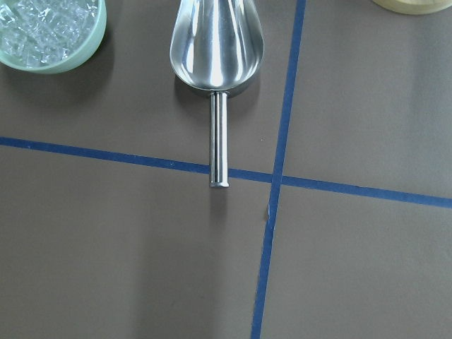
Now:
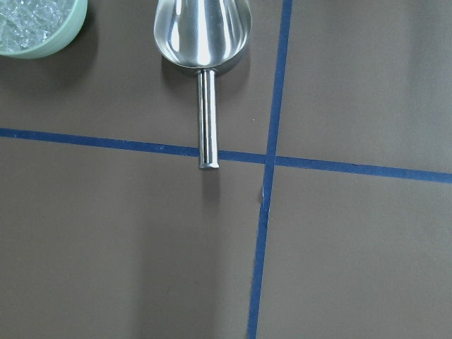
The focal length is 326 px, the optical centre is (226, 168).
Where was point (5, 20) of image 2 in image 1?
[26, 36]
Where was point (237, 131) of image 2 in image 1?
[246, 150]
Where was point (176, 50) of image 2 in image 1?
[191, 71]
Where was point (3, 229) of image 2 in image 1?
[13, 238]
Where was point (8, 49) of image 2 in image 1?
[28, 65]
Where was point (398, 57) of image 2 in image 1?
[402, 85]
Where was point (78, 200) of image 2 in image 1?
[88, 212]
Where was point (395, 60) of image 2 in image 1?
[398, 88]
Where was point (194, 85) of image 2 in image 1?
[207, 106]
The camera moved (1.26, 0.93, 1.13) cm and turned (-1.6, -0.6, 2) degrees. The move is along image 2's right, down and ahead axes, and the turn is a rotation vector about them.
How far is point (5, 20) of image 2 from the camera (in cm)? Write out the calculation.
Same point in image 1: (26, 36)
Lens distortion: small
Without the rotation = (26, 36) rotated by (1.6, 0.6, -2) degrees = (24, 33)
Disparity in x = 24 - 5 = 19 px
Pixels from centre = 24 - 226 = -202 px
Depth = (focal length × move right - pixels from centre × move ahead) / disparity = (326 × 1.26 - (-202) × 1.13) / 19 = (410.76 - (-228.26)) / 19 = 639.02 / 19 = 33.6 cm
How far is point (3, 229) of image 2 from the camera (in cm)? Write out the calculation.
Same point in image 1: (13, 238)
Lens distortion: small
Without the rotation = (13, 238) rotated by (1.6, 0.6, -2) degrees = (21, 235)
Disparity in x = 21 - 3 = 18 px
Pixels from centre = 21 - 226 = -205 px
Depth = (focal length × move right - pixels from centre × move ahead) / disparity = (326 × 1.26 - (-205) × 1.13) / 18 = (410.76 - (-231.65)) / 18 = 642.41 / 18 = 35.7 cm
